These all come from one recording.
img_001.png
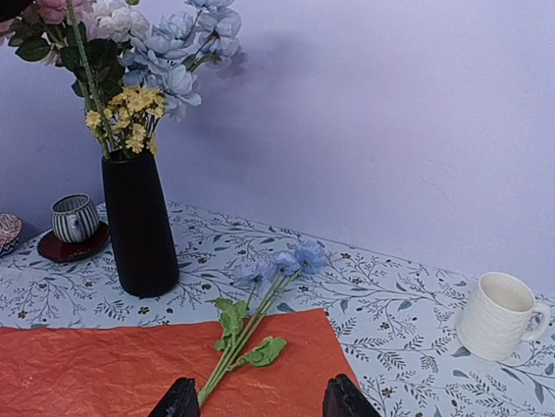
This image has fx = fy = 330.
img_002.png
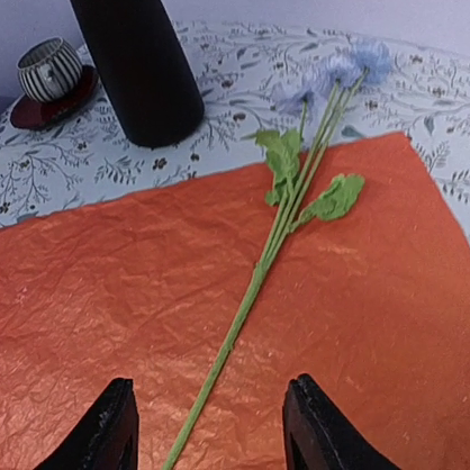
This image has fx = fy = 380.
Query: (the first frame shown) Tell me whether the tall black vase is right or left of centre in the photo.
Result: left
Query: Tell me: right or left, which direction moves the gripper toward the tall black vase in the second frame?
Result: left
